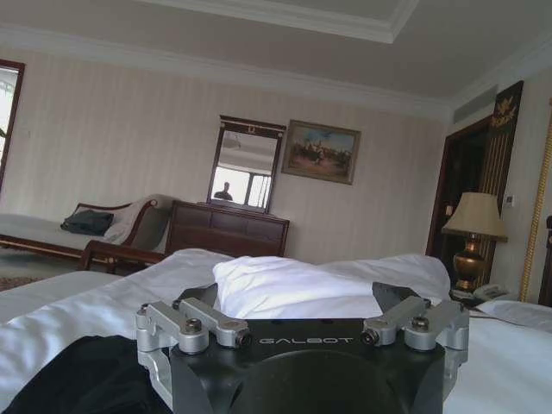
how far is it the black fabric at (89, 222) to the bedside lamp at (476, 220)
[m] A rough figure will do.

3.3 m

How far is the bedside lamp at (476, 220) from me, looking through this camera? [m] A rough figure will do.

2.4 m

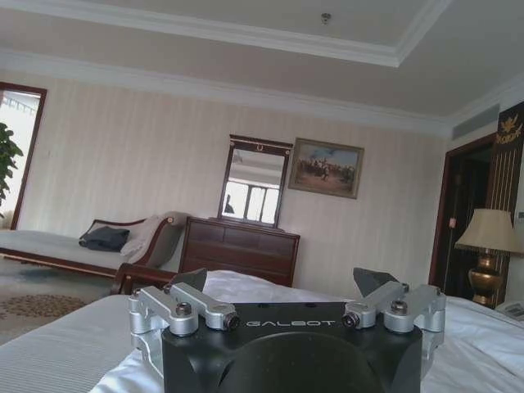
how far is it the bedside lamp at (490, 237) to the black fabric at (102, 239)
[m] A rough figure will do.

3.3 m

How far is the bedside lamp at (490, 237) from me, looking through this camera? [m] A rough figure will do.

2.3 m

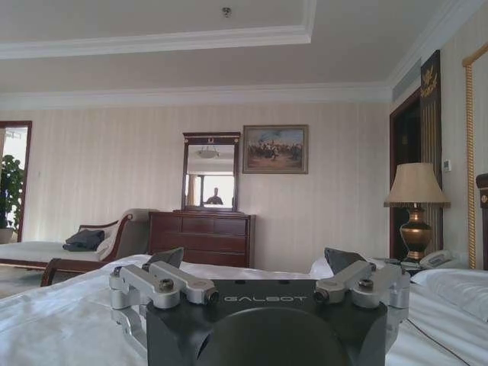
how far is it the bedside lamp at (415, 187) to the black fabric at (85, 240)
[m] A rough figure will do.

3.3 m

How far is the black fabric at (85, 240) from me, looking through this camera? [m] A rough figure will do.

3.4 m

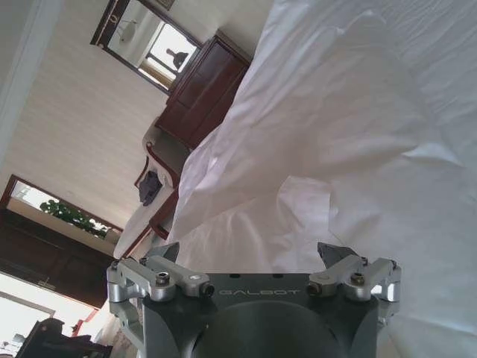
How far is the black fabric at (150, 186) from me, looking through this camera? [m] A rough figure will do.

3.6 m

